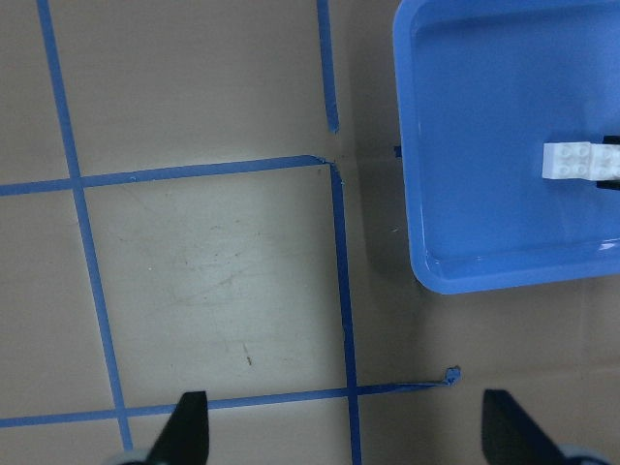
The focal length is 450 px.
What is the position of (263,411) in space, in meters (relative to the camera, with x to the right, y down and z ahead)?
(-0.050, 0.184, 0.467)

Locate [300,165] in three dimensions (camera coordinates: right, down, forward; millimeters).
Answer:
(-11, -64, 417)

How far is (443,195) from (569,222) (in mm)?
126

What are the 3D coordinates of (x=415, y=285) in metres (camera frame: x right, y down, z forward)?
(0.101, 0.050, 0.442)

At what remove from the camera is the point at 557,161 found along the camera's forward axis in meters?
0.399

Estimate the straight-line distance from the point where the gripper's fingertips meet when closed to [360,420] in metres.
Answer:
0.342

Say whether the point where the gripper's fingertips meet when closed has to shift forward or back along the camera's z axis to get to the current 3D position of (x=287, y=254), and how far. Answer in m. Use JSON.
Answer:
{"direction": "forward", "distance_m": 0.273}

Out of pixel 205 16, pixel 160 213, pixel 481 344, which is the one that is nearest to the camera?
pixel 205 16

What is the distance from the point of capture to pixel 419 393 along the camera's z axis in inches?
18.34

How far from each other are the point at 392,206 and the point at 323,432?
0.813 ft

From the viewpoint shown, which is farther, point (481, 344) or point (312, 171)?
point (481, 344)

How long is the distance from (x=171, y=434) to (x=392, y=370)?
0.373 meters

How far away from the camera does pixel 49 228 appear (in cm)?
42.5

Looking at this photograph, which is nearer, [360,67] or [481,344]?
[360,67]

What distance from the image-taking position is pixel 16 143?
409mm

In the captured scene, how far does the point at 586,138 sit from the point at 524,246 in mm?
114

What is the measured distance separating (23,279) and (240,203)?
22.4 cm

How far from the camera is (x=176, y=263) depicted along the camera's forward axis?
17.07 inches

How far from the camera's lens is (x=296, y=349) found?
0.453 m

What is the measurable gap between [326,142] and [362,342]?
201 millimetres

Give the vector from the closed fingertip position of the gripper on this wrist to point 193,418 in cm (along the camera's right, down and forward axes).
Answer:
(-4.6, -0.5, -3.2)

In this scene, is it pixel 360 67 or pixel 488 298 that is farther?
pixel 488 298

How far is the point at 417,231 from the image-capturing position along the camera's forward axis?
0.399 metres

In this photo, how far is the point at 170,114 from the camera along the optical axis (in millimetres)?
406

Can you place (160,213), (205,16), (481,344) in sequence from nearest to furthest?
(205,16) < (160,213) < (481,344)

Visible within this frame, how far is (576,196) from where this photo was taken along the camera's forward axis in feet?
1.398

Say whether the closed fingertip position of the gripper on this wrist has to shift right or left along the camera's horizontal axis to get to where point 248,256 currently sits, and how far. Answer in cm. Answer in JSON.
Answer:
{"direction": "left", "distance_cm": 7.4}
